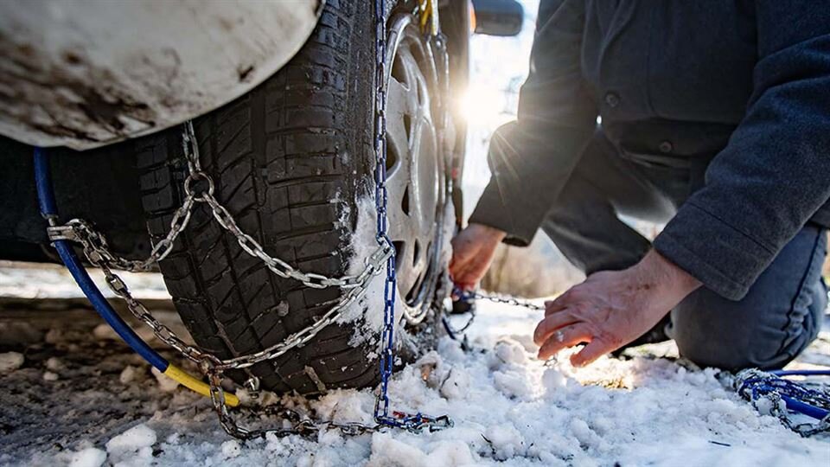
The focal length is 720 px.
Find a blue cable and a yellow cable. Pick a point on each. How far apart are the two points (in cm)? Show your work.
Blue cable: at (79, 269), depth ≈ 61.5 cm
Yellow cable: at (196, 384), depth ≈ 66.5 cm
Gap across the image ≈ 13.8 cm
Depth gap = 66.5 - 61.5 = 5.0 cm
Distance = √(gap across the image² + depth gap²) = √(13.8² + 5.0²) = 14.7 cm
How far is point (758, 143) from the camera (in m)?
0.804
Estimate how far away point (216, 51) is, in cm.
52.1
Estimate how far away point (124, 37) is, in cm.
48.7
